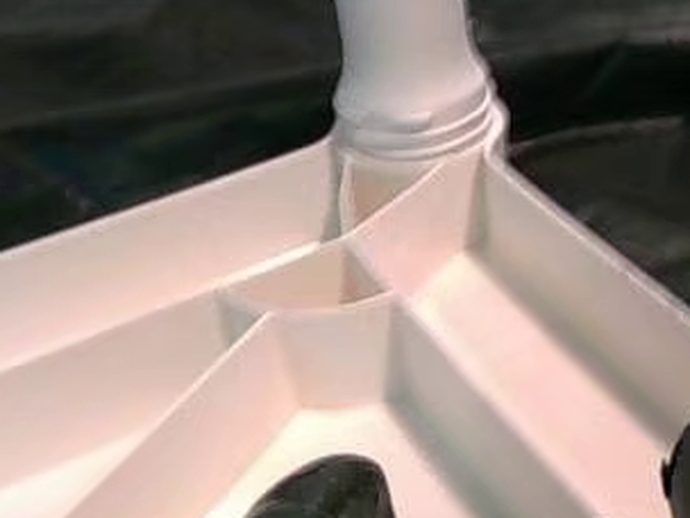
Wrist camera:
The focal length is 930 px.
[INFO] pixel (46, 376) depth: 204 mm
[INFO] pixel (250, 389) depth (from camera): 196 mm
[INFO] pixel (14, 32) camera depth: 381 mm
